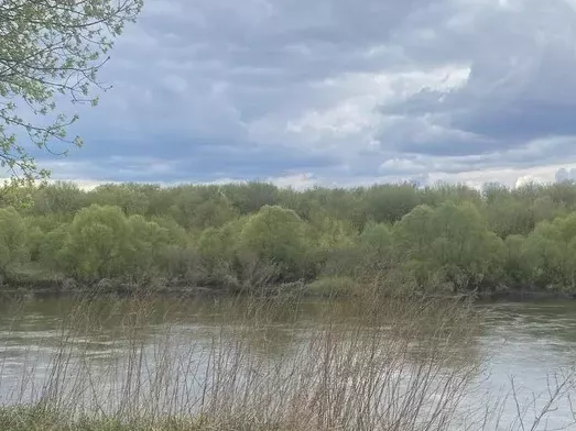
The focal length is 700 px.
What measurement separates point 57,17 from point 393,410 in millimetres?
3880

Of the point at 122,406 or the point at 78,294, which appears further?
the point at 78,294

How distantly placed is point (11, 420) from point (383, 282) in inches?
140

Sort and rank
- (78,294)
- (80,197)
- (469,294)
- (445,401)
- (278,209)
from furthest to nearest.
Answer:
1. (80,197)
2. (278,209)
3. (78,294)
4. (469,294)
5. (445,401)

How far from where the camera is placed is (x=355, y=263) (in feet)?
25.3

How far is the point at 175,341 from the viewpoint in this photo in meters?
7.58

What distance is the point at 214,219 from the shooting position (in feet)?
200

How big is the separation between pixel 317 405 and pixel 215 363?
4.49 ft

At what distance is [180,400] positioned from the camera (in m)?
6.37

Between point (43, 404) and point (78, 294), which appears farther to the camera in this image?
point (78, 294)

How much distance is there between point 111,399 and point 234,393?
4.32 ft

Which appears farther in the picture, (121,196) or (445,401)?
(121,196)

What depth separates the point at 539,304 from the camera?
122 ft

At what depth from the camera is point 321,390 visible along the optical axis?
561cm

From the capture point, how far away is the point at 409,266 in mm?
8838

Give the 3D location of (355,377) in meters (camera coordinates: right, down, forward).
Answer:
(0.56, 1.34, 5.66)

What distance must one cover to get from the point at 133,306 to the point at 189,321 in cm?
76

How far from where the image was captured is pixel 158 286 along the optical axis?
7.74m

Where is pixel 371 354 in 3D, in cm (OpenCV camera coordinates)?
(71, 117, 579)

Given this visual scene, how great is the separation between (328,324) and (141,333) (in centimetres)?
173

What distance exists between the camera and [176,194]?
6875 centimetres

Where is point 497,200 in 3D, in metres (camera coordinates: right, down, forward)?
(19.29, -1.32, 63.80)

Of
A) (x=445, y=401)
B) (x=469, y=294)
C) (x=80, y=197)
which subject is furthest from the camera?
(x=80, y=197)
